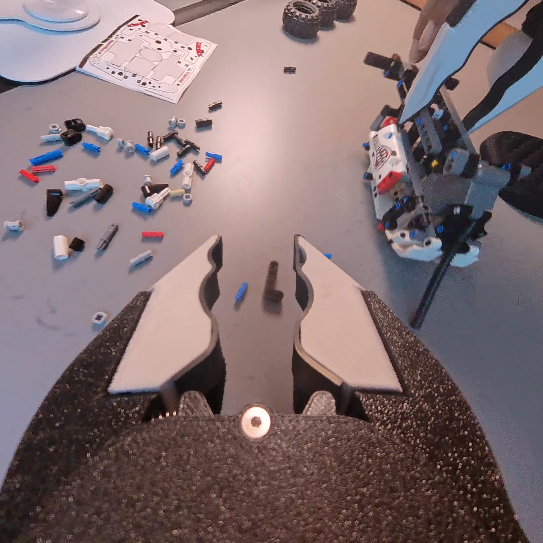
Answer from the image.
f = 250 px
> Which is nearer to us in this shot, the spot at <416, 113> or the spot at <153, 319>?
spot at <153, 319>
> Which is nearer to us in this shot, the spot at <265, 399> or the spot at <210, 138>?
spot at <265, 399>
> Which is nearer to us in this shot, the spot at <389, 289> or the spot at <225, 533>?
spot at <225, 533>
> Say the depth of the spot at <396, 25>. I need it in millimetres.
440
